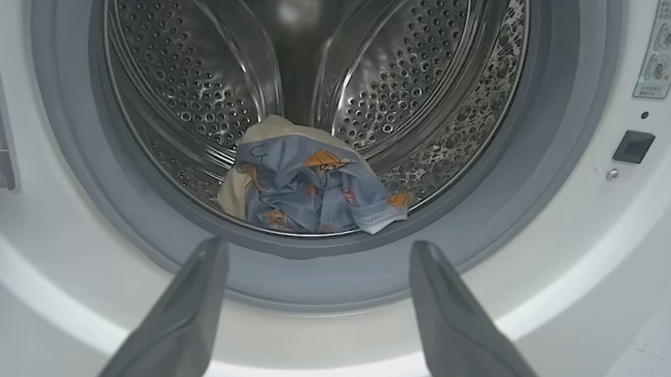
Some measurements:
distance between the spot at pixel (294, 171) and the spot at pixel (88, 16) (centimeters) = 21.2
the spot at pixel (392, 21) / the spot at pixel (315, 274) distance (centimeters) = 35.6
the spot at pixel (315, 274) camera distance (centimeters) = 37.7
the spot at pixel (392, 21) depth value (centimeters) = 58.0
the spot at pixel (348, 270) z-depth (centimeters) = 37.6
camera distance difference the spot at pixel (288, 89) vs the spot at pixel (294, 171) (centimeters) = 22.3
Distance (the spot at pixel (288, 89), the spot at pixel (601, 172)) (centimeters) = 41.6
